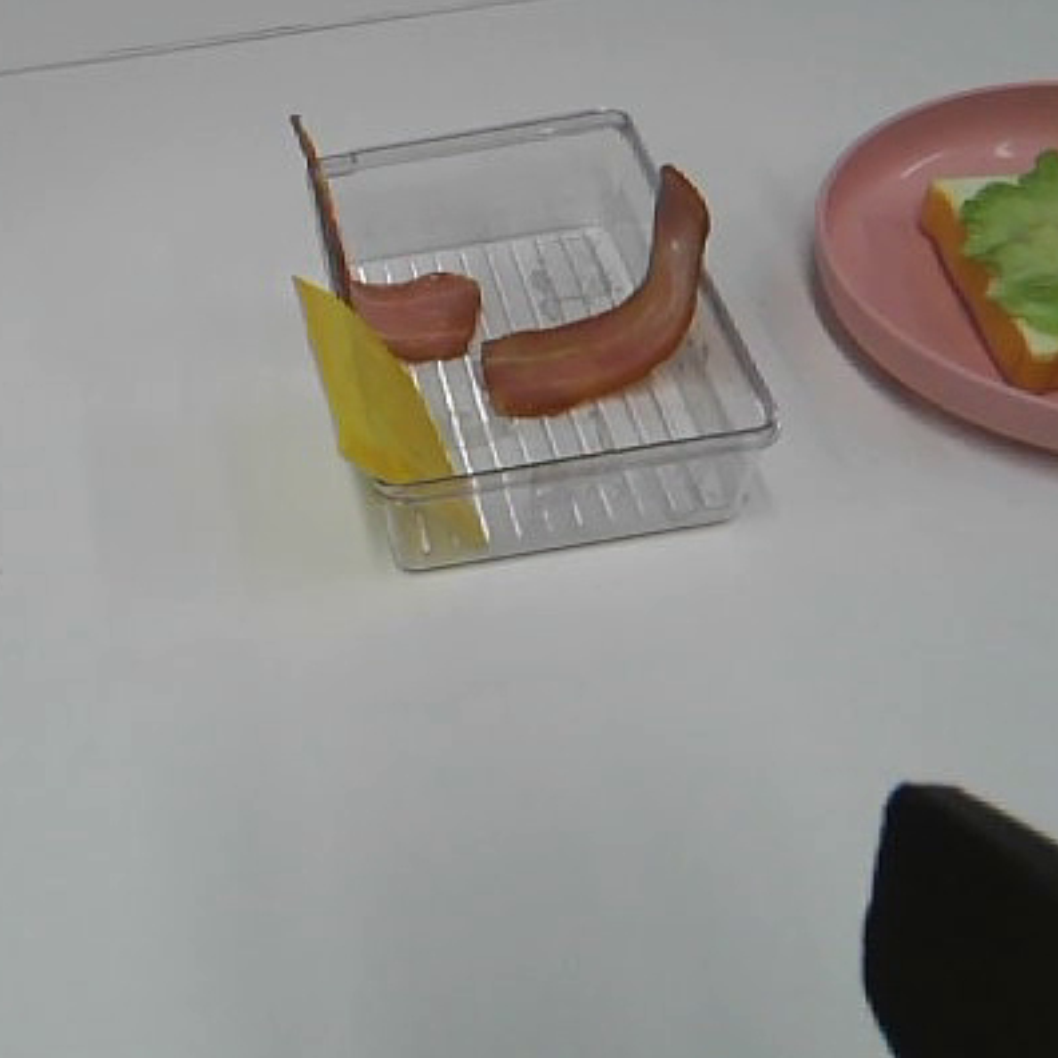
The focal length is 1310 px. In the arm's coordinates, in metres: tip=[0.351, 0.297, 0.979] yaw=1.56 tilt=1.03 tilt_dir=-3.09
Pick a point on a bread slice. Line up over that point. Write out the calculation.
Bread slice: pixel (1035, 362)
Where the gripper would land: below the picture
Offset right in the picture: about 0.225 m
Offset up in the picture: about 0.283 m
Picture right, in the arm's axes = (cos(yaw), sin(yaw)) = (cos(1.56), sin(1.56)) = (0.011, 1.000)
Picture up, in the arm's axes = (-sin(yaw), cos(yaw)) = (-1.000, 0.011)
Move = offset right * picture right + offset up * picture up = 0.225 * (0.011, 1.000) + 0.283 * (-1.000, 0.011) = (-0.281, 0.228) m
Target = tip + move = (0.351, 0.297) + (-0.281, 0.228) = (0.070, 0.525) m
Length of the move = sqrt((-0.281)^2 + 0.228^2) = 0.362 m
Already lined up (within 0.02 m)? 0.362 >= 0.02, so no
